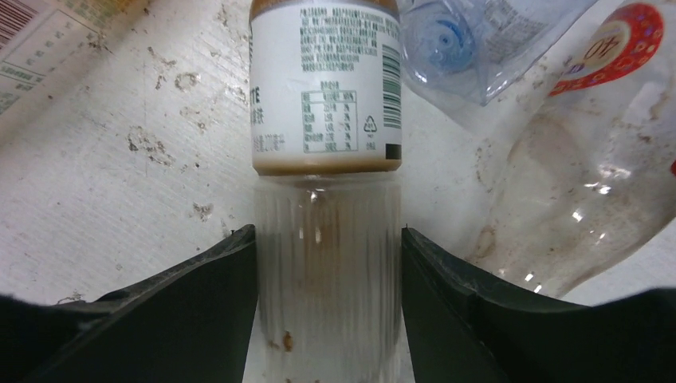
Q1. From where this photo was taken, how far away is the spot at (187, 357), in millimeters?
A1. 76 millimeters

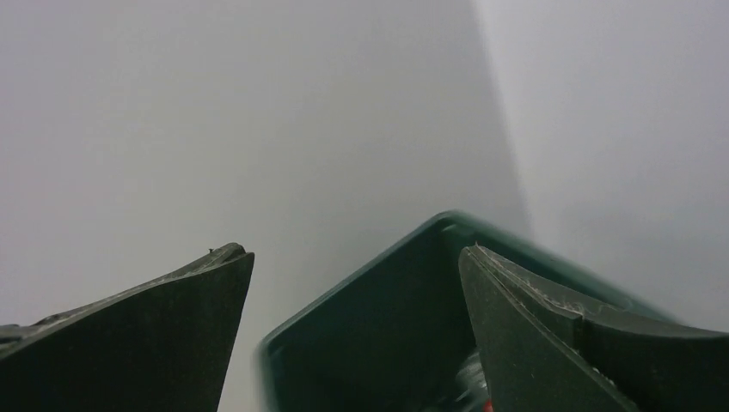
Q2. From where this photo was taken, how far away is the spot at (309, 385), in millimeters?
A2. 402 millimeters

